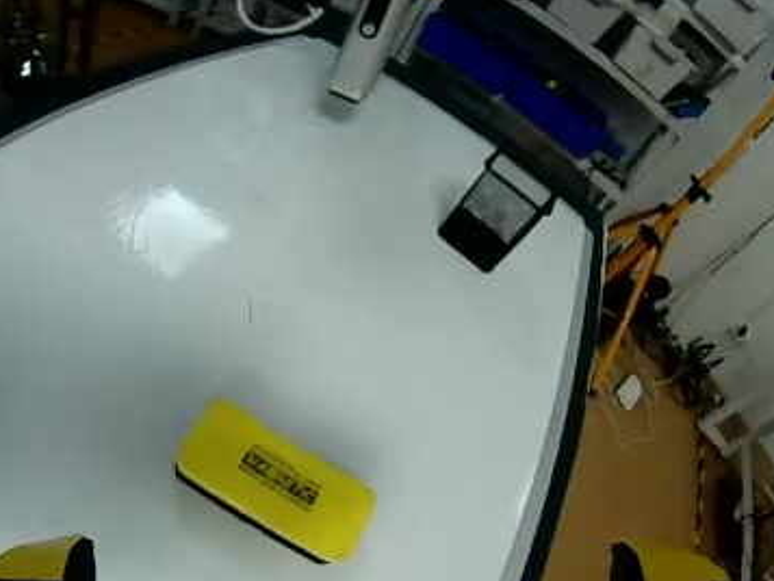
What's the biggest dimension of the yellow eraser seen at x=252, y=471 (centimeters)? 10.8 cm.
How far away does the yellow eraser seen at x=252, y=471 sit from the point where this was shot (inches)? 9.3 in.
